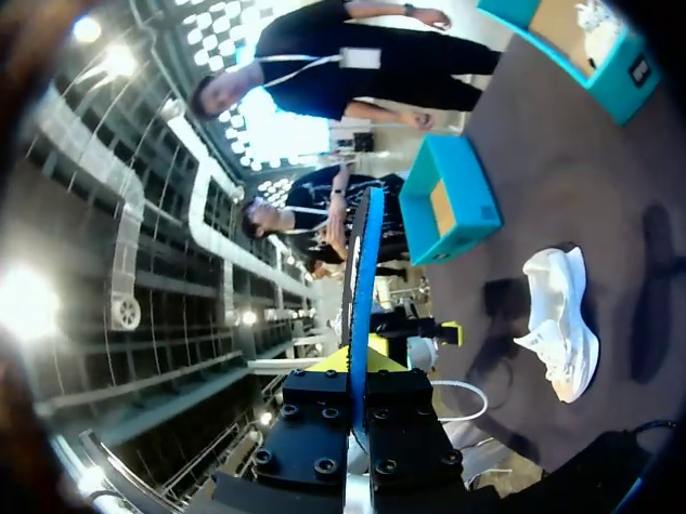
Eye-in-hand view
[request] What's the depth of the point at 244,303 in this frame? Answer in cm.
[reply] ~631.3 cm
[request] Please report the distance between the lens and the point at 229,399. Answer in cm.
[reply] ~459.4 cm
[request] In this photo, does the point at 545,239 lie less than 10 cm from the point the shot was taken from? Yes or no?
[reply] no
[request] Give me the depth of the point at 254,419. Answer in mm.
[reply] ~5113 mm
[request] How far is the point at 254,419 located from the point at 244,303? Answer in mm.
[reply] ~3585 mm
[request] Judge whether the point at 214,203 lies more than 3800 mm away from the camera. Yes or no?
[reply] yes
